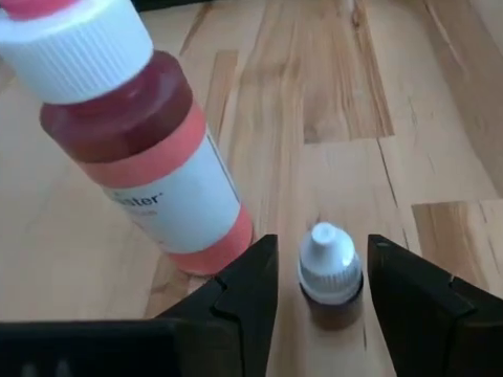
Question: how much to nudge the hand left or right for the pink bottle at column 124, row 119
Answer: Left 47 mm

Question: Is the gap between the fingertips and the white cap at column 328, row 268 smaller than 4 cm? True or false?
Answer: True

